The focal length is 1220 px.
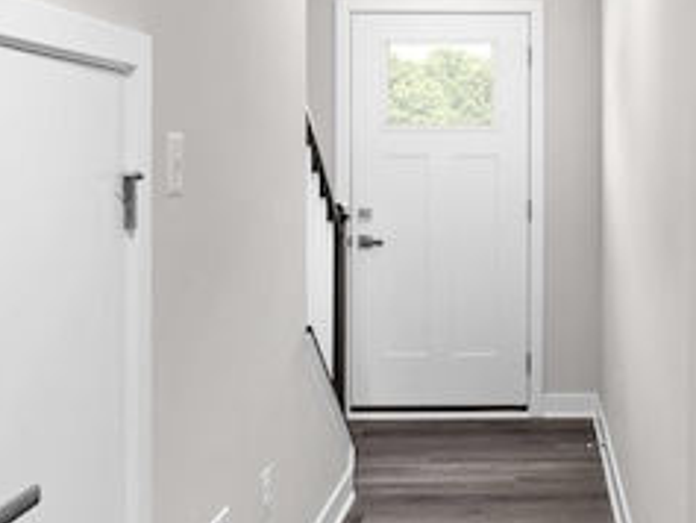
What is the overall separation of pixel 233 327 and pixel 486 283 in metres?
3.79

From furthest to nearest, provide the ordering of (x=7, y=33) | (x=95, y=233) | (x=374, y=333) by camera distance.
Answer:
(x=374, y=333) > (x=95, y=233) > (x=7, y=33)

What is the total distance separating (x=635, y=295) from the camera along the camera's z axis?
4.11m

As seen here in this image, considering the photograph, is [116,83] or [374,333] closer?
[116,83]

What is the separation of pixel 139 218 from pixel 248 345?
3.13 ft

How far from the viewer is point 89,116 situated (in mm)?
2130

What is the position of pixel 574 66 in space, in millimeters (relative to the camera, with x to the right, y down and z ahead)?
(1234, -1065, 6603)

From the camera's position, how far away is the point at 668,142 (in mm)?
2936

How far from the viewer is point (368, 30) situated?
22.1 feet

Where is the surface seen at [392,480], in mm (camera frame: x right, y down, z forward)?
(198, 970, 5389)

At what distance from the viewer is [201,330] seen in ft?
9.12

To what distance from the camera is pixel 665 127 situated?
3020 mm

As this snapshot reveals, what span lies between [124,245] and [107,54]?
0.34 meters

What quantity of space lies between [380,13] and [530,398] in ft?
7.38

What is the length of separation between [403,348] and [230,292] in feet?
12.5

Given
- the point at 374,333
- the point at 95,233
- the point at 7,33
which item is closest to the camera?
the point at 7,33

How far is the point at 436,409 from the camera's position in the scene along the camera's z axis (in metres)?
6.80

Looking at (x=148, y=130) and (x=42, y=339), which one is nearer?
(x=42, y=339)

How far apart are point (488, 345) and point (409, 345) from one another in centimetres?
44

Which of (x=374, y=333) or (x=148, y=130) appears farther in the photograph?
(x=374, y=333)

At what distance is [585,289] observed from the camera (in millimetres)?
6633

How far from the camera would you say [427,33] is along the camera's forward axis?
6.72 metres

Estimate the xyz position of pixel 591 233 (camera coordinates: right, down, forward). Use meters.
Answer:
(1.34, -0.16, 6.60)
